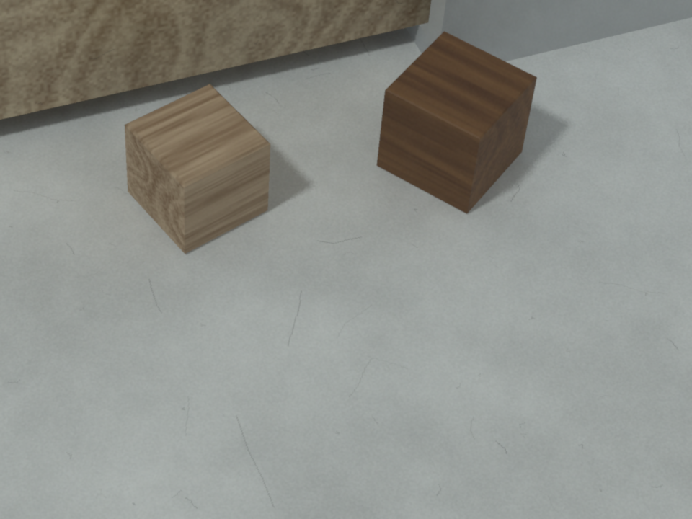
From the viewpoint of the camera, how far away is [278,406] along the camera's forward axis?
0.46m

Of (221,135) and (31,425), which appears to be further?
(221,135)

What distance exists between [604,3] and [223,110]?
140 millimetres

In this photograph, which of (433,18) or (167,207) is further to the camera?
(433,18)

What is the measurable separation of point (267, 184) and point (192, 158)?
29mm

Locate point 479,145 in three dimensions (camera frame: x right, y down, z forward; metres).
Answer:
(0.038, -0.033, 0.492)

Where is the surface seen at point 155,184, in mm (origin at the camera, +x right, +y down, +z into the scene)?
(-54, -21, 491)

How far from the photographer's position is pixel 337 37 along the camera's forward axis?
54.4 cm

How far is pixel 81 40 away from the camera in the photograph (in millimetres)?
504

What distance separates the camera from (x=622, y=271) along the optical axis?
50.3 centimetres

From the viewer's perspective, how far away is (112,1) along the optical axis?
497 mm

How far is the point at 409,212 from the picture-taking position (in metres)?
0.51

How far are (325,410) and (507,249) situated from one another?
0.264ft

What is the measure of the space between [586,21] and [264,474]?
200 mm

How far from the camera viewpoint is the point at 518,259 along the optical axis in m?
0.50

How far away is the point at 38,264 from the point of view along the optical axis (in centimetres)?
49.1

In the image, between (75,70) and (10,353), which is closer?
(10,353)
